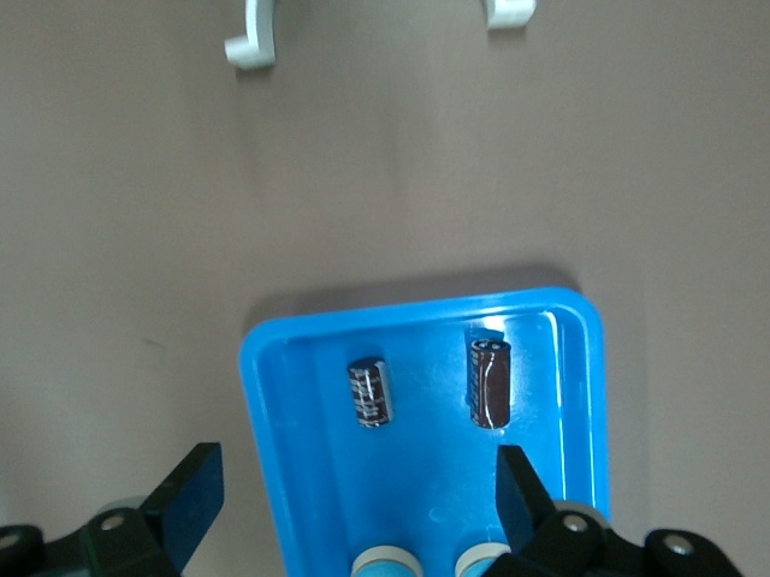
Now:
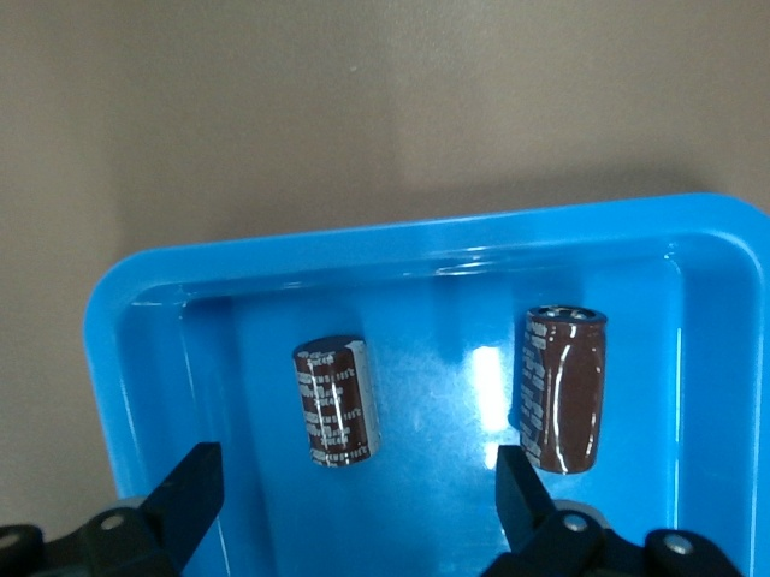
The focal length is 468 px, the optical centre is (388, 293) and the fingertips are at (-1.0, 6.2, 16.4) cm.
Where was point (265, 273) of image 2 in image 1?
[332, 331]
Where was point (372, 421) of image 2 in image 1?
[390, 403]
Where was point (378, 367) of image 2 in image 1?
[392, 373]
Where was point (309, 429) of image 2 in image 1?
[356, 408]
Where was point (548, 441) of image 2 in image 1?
[482, 412]
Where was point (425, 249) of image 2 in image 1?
[414, 318]
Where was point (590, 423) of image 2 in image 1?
[504, 402]
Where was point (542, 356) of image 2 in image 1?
[477, 369]
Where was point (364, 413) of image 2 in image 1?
[385, 399]
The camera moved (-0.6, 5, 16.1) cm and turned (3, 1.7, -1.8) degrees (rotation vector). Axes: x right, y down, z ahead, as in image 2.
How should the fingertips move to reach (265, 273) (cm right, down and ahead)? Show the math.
In image 1: (332, 331)
Lens distortion: small
With the camera's turn undone = (332, 331) rotated by (-3, -1.7, 1.8) degrees = (316, 354)
Disparity in y = 354 - 273 = 81 px
Pixels from centre = 354 - 293 = 61 px
Depth = (focal length * move down - pixels from centre * move ahead) / disparity = (468 * 5 - 61 * 16.1) / 81 = (2340 - 982.1) / 81 = 1357.9 / 81 = 16.8 cm
Right of the camera = (x - centre x) * depth / focal length = (265 - 388) * 16.8 / 468 = -4.4 cm
Down from the camera = (y - centre y) * depth / focal length = (273 - 293) * 16.8 / 468 = -0.7 cm
Offset = (right, down, depth) - fingertips = (-4.4, -0.7, 16.8) - (-1.0, 6.2, 16.4) = (-3.4, -6.9, 0.4) cm
Is that point where the fingertips would close? no
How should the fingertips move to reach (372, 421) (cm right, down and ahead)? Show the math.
In image 1: (390, 403)
Lens distortion: small
With the camera's turn undone = (390, 403) rotated by (-3, -1.7, 1.8) degrees = (372, 429)
Disparity in y = 429 - 421 = 8 px, too small to triangulate
Depth by eye ~ 18.8 cm
Right of the camera = (x - centre x) * depth / focal length = (372 - 388) * 18.8 / 468 = -0.6 cm
Down from the camera = (y - centre y) * depth / focal length = (421 - 293) * 18.8 / 468 = 5.1 cm
Offset = (right, down, depth) - fingertips = (-0.6, 5.1, 18.8) - (-1.0, 6.2, 16.4) = (0.4, -1.1, 2.4) cm
Is that point where the fingertips would close? no
